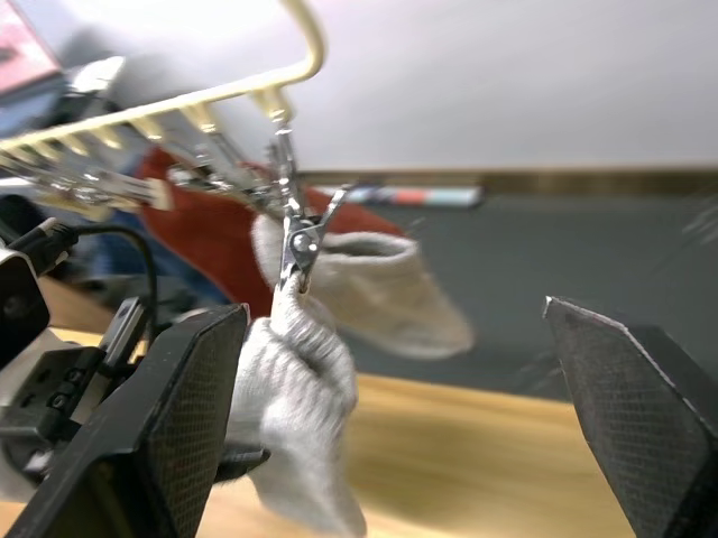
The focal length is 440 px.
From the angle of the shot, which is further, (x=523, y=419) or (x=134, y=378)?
(x=523, y=419)

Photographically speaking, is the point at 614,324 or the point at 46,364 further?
the point at 46,364

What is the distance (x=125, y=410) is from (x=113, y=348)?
0.586 feet

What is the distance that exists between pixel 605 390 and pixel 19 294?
216 mm

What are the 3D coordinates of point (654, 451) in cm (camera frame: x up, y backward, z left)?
(-2.9, -6.7, -4.6)

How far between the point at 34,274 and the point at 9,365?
1.62 inches

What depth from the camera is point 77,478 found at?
0.053m

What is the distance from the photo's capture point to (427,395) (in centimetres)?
37.7

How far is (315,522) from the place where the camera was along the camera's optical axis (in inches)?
8.66

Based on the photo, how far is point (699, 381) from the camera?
63 millimetres

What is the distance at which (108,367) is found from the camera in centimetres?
20.5

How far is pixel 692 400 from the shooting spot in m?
0.060

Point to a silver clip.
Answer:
(295, 240)

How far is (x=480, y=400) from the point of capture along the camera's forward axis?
36.0cm

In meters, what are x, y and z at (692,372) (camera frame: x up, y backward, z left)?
(-0.016, -0.065, -0.050)

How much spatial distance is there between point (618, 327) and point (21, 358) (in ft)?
0.754

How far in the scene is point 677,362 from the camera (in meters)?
0.067

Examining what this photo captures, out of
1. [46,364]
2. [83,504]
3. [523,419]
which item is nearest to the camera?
[83,504]
